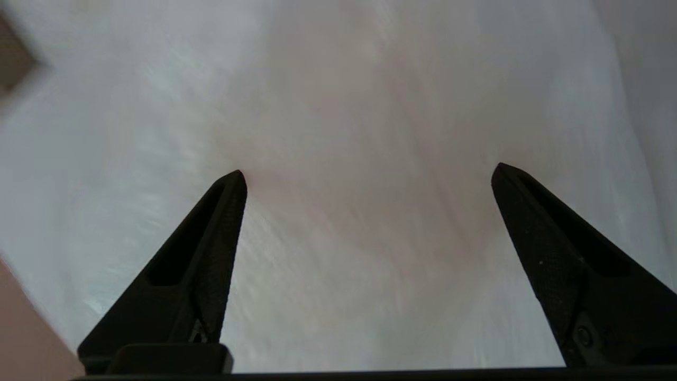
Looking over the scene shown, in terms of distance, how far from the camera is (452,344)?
0.29 m

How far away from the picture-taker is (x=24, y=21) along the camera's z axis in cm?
29.3

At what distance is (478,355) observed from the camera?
0.961 feet
